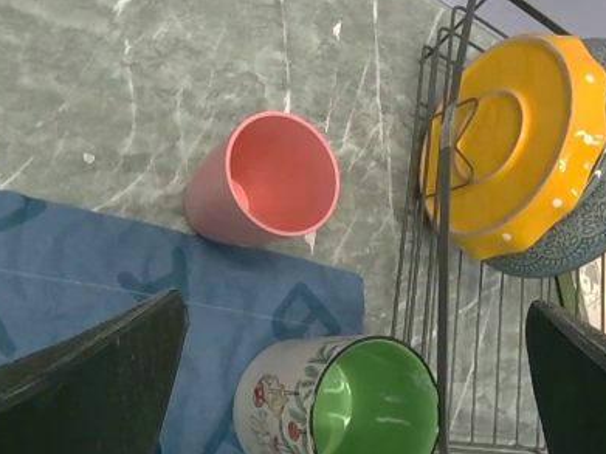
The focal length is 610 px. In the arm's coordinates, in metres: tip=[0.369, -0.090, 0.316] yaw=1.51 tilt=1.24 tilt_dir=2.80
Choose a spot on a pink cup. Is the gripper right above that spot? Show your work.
Pink cup: pixel (264, 186)
Going straight down, the gripper lands at: (70, 361)
Gap right in the image: about 0.105 m
Gap up in the image: about 0.129 m
Image right, in the arm's axes = (cos(yaw), sin(yaw)) = (cos(1.51), sin(1.51)) = (0.061, 0.998)
Image up, in the arm's axes = (-sin(yaw), cos(yaw)) = (-0.998, 0.061)
Move = gap right * image right + gap up * image up = 0.105 * (0.061, 0.998) + 0.129 * (-0.998, 0.061) = (-0.122, 0.113) m
Target = tip + move = (0.369, -0.090) + (-0.122, 0.113) = (0.247, 0.023) m
Length of the move = sqrt((-0.122)^2 + 0.113^2) = 0.166 m
Lined up (within 0.02 m)? 0.166 >= 0.02, so no
